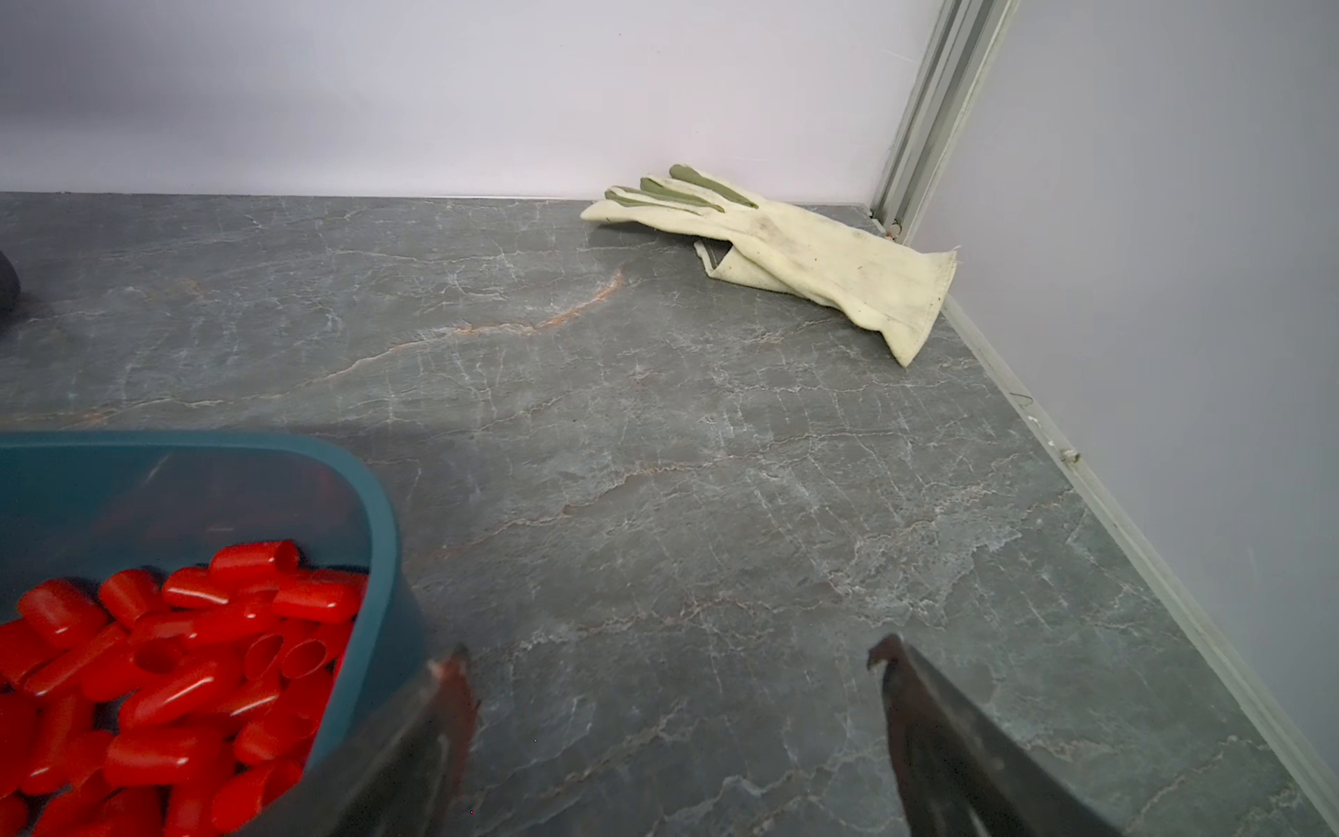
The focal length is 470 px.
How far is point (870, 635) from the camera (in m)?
0.18
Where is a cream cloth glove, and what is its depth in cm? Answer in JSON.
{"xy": [797, 253], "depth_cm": 30.4}
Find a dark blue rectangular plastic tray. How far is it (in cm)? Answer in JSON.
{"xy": [384, 522], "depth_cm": 12.5}
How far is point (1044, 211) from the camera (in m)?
0.31
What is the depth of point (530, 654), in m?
0.16
